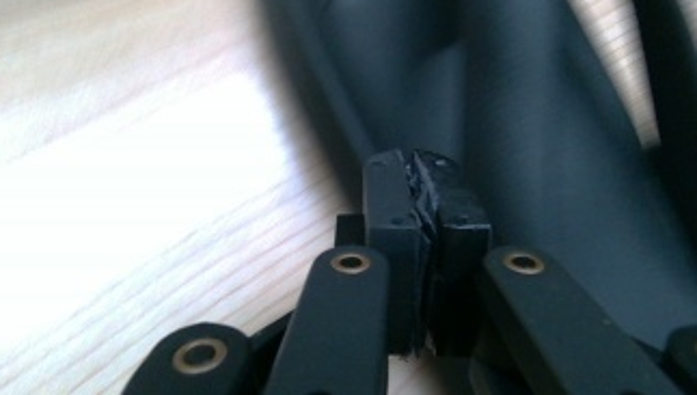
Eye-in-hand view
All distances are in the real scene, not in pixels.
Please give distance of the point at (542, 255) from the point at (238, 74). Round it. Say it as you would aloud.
five inches
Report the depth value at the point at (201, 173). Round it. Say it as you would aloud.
six inches
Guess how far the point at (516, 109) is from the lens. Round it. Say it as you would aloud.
six inches
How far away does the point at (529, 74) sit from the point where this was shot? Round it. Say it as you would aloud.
six inches
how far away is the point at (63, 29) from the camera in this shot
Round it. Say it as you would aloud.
six inches
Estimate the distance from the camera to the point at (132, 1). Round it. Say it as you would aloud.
six inches
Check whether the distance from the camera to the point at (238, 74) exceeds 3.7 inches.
yes
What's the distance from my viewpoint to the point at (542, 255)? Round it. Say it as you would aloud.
three inches
